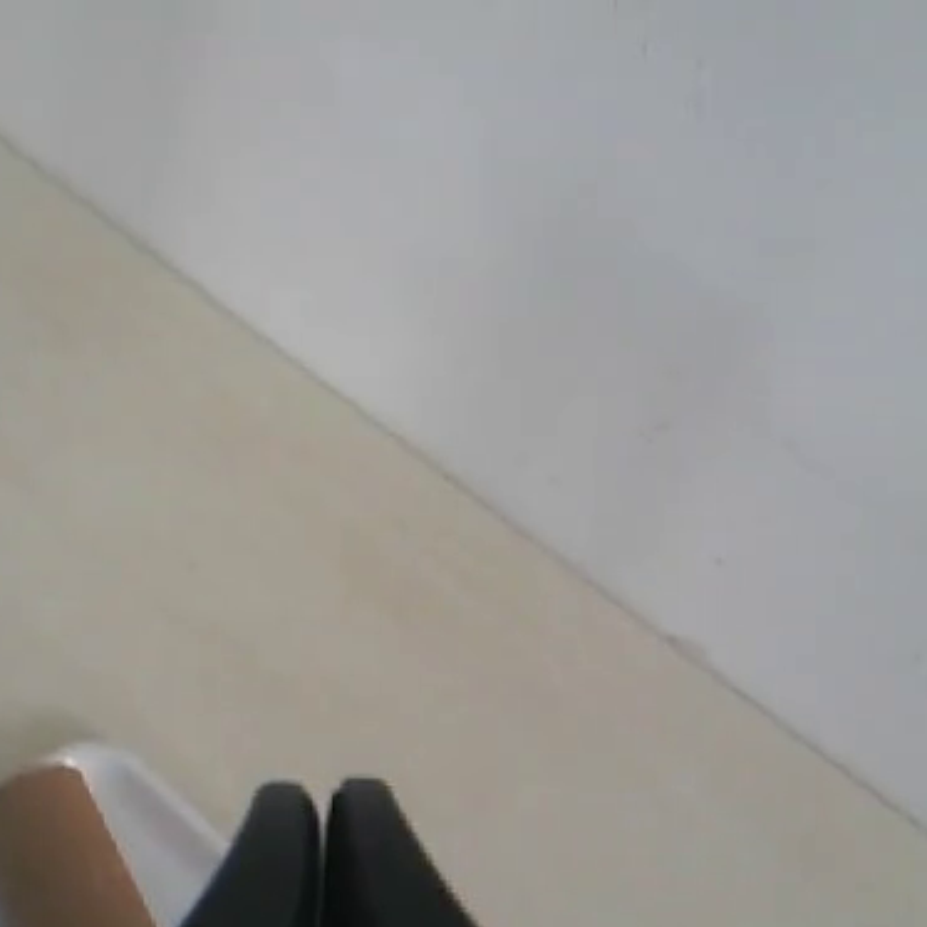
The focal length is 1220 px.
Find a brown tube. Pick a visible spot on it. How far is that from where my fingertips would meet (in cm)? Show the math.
Where the fingertips would meet: at (330, 869), depth ≈ 12.0 cm
Brown tube: at (73, 903), depth ≈ 47.2 cm
Ahead = object depth − fingertip depth = 47.2 − 12.0 = 35.2 cm
Right of the fingertips ≈ -10.1 cm
Down from the fingertips ≈ 10.6 cm
Straight-line distance = √(ahead² + right² + down²) = √(35.2² + (-10.1)² + 10.6²) = 38.1 cm
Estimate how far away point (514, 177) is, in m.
0.592
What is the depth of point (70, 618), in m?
0.617
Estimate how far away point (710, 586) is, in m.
0.648
